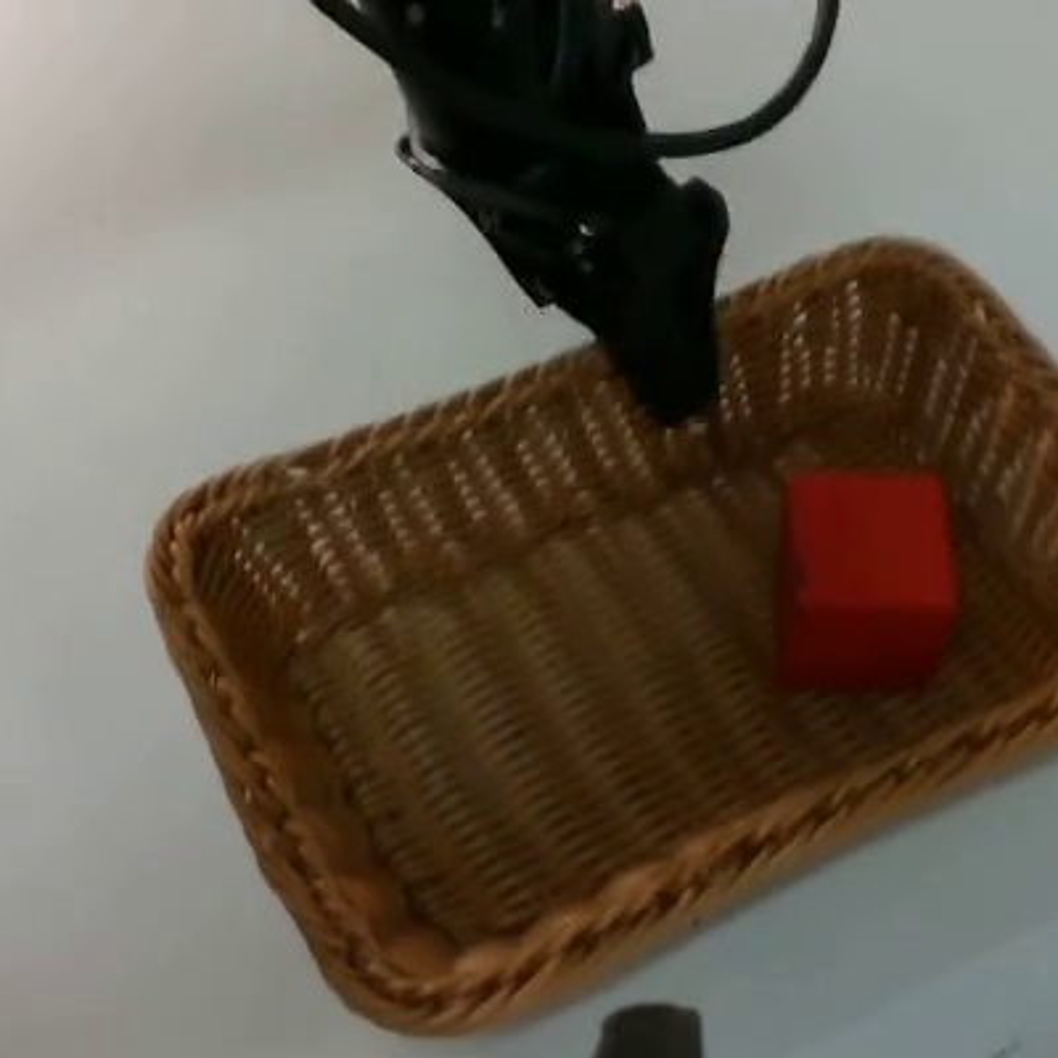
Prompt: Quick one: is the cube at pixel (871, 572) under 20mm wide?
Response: Nope

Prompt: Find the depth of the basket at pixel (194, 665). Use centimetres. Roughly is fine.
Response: Close to 46cm.

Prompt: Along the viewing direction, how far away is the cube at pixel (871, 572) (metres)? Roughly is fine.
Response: Around 0.49m.

